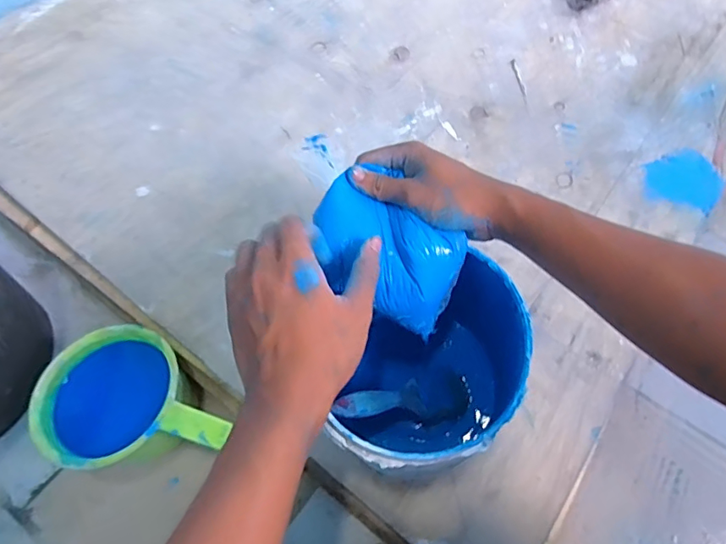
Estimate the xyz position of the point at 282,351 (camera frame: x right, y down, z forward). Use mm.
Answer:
(-49, 49, 334)

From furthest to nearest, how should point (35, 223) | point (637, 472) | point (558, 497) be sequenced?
point (35, 223)
point (637, 472)
point (558, 497)

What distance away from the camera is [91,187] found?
0.67 meters

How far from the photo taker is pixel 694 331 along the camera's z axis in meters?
0.30

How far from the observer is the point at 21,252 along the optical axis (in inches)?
28.53

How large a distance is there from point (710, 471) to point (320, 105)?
0.68 metres

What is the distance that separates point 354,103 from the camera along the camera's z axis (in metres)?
0.71

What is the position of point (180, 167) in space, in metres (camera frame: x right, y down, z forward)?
(-0.237, -0.143, 0.685)

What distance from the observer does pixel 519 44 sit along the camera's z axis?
0.74 m

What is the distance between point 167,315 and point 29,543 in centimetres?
26.5

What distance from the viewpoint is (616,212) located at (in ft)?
1.98

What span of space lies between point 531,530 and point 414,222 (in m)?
0.33

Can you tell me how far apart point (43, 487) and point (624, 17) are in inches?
40.38

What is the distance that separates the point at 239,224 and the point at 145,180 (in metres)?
0.14

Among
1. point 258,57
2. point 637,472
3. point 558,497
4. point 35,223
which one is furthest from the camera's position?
point 258,57

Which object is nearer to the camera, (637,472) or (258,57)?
(637,472)

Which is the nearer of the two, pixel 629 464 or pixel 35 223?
pixel 629 464

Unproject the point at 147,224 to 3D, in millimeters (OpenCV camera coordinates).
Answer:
(-261, -63, 652)

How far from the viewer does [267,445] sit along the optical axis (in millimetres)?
297

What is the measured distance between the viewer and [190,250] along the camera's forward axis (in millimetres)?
640

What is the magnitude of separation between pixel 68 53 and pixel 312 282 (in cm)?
67.7

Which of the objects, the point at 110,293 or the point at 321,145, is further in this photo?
the point at 110,293

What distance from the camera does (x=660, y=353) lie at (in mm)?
332
